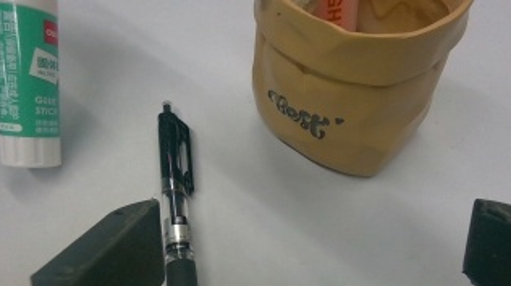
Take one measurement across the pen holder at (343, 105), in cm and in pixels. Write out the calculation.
Actual span ≈ 7.8 cm
Edge pixels: (253, 88), (434, 88)
Span in the image = 434 - 253 = 181 px
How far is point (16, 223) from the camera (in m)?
0.166
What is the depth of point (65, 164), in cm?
18.4
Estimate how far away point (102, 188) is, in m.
0.174
